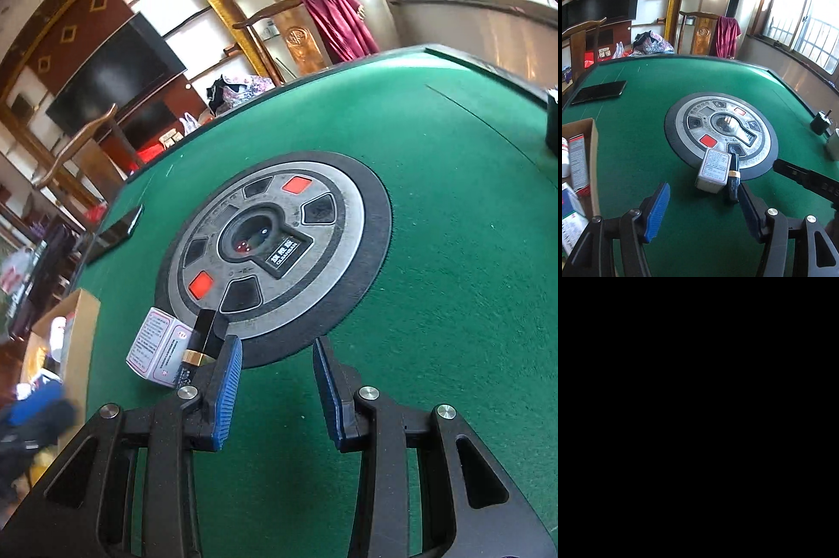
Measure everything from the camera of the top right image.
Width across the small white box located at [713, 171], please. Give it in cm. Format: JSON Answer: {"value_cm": 3.4}
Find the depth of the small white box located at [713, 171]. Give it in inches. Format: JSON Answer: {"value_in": 6.2}
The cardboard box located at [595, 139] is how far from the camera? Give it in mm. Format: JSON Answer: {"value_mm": 173}
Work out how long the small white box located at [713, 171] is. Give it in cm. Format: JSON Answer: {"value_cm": 5.3}
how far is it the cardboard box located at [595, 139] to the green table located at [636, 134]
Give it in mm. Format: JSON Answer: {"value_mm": 72}
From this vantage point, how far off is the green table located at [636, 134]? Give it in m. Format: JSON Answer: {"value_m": 0.211}
